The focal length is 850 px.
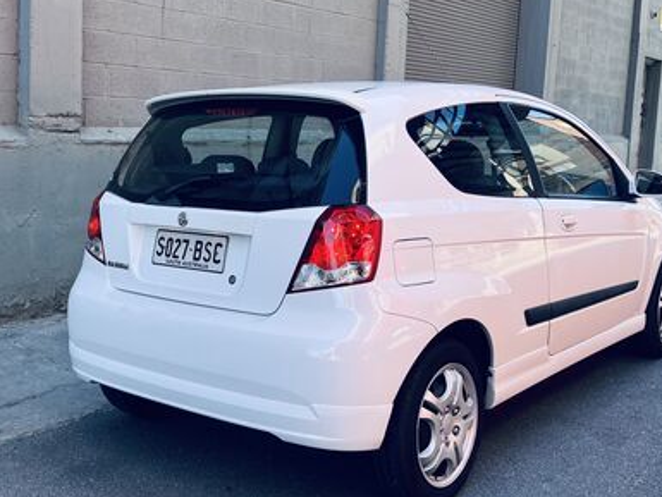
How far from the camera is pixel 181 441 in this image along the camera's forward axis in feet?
13.6

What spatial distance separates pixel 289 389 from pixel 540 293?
60.6 inches

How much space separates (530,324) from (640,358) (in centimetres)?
204

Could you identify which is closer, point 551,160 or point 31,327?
point 551,160

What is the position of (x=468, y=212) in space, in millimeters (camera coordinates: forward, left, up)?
(3623, -584, 155)

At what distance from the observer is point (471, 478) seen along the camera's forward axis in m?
3.81

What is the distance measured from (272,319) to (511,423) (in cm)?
185

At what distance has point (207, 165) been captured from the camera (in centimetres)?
358

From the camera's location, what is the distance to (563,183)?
4533mm

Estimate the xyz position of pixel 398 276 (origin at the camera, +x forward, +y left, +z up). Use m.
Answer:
(3.22, -0.25, -0.10)

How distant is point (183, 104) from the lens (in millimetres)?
3843

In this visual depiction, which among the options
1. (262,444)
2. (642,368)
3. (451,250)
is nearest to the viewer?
(451,250)

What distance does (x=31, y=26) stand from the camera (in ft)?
18.2

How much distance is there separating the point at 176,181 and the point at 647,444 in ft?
8.53

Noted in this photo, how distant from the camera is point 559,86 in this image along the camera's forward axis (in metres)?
13.5

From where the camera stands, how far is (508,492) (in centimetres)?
369

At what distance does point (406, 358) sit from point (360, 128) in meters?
0.90

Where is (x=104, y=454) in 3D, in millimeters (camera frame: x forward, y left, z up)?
(3962, 1046, -947)

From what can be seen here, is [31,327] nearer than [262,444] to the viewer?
No

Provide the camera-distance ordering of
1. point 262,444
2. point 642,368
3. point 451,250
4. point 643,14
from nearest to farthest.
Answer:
point 451,250 < point 262,444 < point 642,368 < point 643,14

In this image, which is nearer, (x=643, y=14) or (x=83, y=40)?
(x=83, y=40)

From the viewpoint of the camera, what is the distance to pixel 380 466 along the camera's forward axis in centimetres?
335

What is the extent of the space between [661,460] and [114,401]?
2.62 meters
